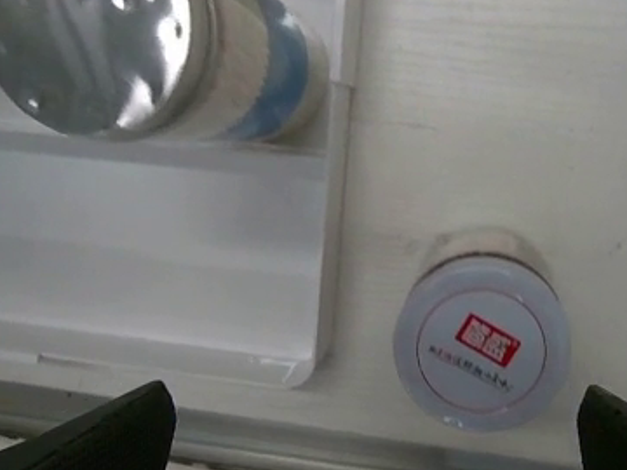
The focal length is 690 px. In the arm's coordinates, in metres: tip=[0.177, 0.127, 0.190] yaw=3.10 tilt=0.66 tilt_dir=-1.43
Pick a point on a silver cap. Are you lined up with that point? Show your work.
Silver cap: pixel (91, 14)
Spot straight below the gripper: (420, 313)
Gap right in the image ≈ -0.072 m
Gap up in the image ≈ 0.085 m
Image right, in the arm's axes = (cos(yaw), sin(yaw)) = (cos(3.10), sin(3.10)) = (-0.999, 0.042)
Image up, in the arm's axes = (-sin(yaw), cos(yaw)) = (-0.042, -0.999)
Move = gap right × image right + gap up × image up = -0.072 × (-0.999, 0.042) + 0.085 × (-0.042, -0.999) = (0.068, -0.088) m
Goal = tip + move = (0.177, 0.127) + (0.068, -0.088) = (0.245, 0.039) m
Length of the move = √(0.068² + (-0.088)²) = 0.111 m
Lined up (within 0.02 m)? 0.111 ≥ 0.02, so no
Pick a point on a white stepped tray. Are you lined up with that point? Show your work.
White stepped tray: pixel (9, 241)
Spot straight below the gripper: (420, 313)
Gap right in the image ≈ -0.219 m
Gap up in the image ≈ 0.011 m
Image right, in the arm's axes = (cos(yaw), sin(yaw)) = (cos(3.10), sin(3.10)) = (-0.999, 0.042)
Image up, in the arm's axes = (-sin(yaw), cos(yaw)) = (-0.042, -0.999)
Move = gap right × image right + gap up × image up = -0.219 × (-0.999, 0.042) + 0.011 × (-0.042, -0.999) = (0.218, -0.020) m
Goal = tip + move = (0.177, 0.127) + (0.218, -0.020) = (0.395, 0.107) m
Length of the move = √(0.218² + (-0.020)²) = 0.219 m
Lined up (within 0.02 m)? 0.219 ≥ 0.02, so no
